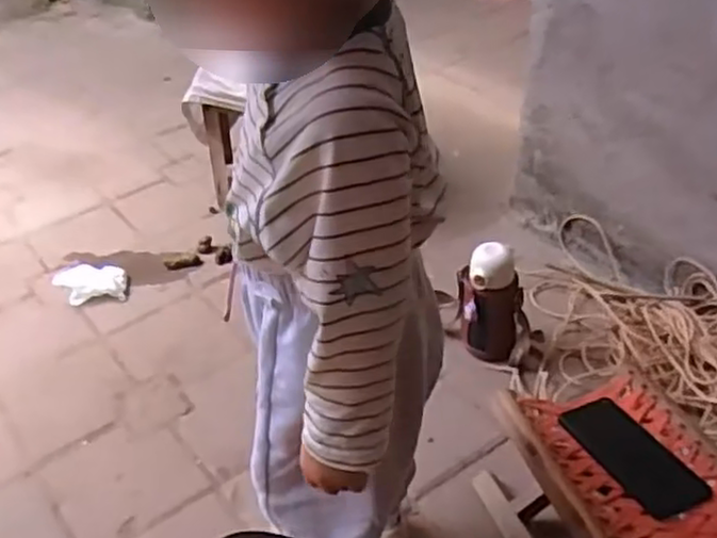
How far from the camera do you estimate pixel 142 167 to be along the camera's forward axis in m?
1.839

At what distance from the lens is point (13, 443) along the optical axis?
1.159 metres

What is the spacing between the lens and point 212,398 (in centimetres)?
123.7

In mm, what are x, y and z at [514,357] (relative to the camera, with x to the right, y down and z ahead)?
(256, 146, 1273)

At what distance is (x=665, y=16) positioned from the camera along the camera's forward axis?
1223mm

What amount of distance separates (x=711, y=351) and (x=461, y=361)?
40.6 cm

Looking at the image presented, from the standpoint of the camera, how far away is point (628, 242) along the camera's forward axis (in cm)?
146.4

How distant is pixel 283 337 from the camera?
615 millimetres

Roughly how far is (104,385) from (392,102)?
37.49 inches

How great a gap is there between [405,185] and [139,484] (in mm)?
798

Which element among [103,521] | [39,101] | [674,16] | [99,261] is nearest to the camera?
[103,521]

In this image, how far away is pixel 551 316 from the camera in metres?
1.418

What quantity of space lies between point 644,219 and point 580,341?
25.5 centimetres

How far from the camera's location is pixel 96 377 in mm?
1286

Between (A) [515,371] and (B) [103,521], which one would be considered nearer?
(B) [103,521]

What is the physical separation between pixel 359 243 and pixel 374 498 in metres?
0.319

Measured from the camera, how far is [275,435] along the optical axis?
2.202 feet

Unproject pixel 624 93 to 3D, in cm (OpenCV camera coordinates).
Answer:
(45.5, -30.2, 133.4)

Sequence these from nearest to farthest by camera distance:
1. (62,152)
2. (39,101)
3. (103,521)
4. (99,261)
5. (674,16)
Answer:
(103,521) < (674,16) < (99,261) < (62,152) < (39,101)

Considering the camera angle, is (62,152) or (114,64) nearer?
(62,152)

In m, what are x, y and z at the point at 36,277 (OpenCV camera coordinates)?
(-0.664, 0.018, 1.507)

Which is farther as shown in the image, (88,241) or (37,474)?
(88,241)

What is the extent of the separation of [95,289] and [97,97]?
90.5cm
